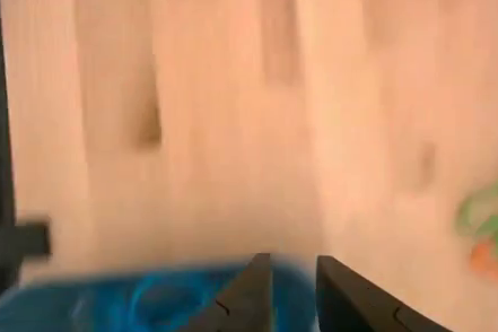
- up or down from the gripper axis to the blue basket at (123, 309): down
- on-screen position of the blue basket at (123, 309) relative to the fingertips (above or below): below
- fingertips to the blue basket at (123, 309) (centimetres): 14.2
